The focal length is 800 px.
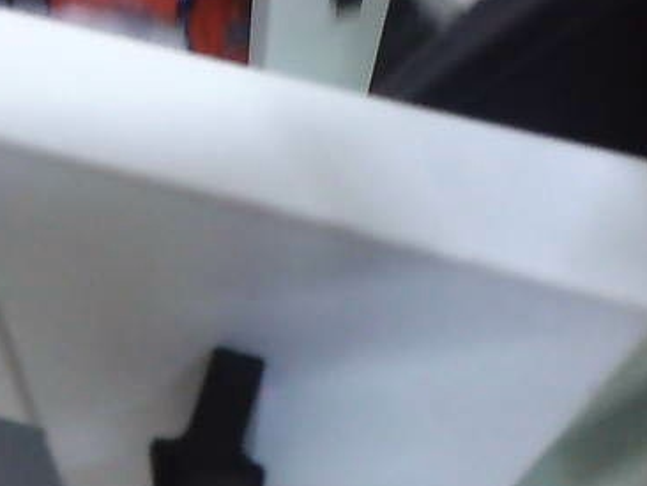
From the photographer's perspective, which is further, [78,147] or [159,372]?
[159,372]

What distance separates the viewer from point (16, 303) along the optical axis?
3.93 inches

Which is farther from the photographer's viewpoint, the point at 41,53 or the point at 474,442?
the point at 474,442

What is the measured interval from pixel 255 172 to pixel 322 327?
0.070ft

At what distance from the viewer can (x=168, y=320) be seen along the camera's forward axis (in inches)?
3.80

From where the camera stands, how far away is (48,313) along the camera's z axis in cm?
10.0

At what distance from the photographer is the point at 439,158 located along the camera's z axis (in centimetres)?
8.4

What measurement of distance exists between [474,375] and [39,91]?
0.187ft

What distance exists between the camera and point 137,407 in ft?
0.372

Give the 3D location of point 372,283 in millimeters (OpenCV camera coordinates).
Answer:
(5, 4, 84)

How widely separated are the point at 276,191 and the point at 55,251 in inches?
1.14

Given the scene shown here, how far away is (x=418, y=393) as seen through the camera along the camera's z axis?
0.321 ft

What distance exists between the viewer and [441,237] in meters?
0.080

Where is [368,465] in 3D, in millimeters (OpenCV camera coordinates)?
(6, 31, 113)

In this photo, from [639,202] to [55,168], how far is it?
0.060 meters

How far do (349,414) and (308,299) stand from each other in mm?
23

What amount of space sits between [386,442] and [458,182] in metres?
0.041

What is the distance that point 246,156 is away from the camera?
0.266 ft

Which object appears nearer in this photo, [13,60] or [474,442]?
[13,60]

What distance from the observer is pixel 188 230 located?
84 millimetres

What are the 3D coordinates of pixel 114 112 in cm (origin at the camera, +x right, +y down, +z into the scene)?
(-2.2, -1.4, 8.2)
